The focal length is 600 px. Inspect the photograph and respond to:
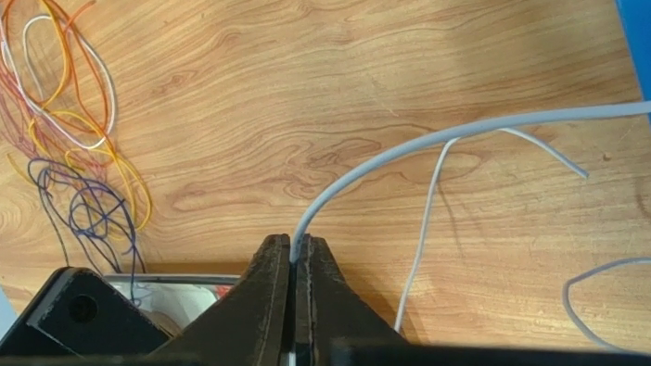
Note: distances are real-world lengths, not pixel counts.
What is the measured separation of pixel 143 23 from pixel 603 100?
0.269m

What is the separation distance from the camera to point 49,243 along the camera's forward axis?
2.119 ft

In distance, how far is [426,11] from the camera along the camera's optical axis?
25.0 cm

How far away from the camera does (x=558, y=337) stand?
0.941 feet

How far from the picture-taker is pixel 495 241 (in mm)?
283

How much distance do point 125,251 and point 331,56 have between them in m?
0.327

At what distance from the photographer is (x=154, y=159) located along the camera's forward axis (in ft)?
1.416

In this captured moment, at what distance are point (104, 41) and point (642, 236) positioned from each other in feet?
1.122

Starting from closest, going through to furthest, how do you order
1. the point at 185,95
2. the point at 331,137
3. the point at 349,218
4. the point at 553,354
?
1. the point at 553,354
2. the point at 331,137
3. the point at 349,218
4. the point at 185,95

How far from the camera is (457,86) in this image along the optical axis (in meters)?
0.257

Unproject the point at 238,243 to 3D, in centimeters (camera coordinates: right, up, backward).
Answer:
(-6.1, -4.1, -41.3)

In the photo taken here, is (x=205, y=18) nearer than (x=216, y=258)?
Yes

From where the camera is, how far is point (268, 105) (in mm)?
333

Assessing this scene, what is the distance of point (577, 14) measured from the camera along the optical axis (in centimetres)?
21.5

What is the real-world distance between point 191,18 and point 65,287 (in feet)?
0.694

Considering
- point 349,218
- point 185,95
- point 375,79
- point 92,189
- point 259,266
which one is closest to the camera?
point 259,266

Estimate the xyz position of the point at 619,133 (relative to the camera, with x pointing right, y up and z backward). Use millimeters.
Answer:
(109, 18, -227)

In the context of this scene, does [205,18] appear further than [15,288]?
No

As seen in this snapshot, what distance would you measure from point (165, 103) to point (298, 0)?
14.4 centimetres

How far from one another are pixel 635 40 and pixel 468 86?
151 mm

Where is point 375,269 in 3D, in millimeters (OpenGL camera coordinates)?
(27, -49, -342)

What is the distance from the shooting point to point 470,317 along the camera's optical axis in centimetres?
31.4

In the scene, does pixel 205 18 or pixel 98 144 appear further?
pixel 98 144
